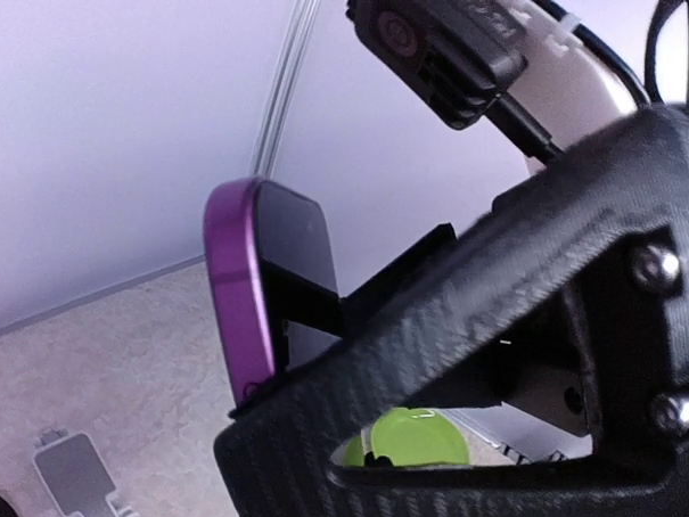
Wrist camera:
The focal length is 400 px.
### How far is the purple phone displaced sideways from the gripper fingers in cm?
1.2 centimeters to the left

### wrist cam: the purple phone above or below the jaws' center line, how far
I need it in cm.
6.4 centimeters up

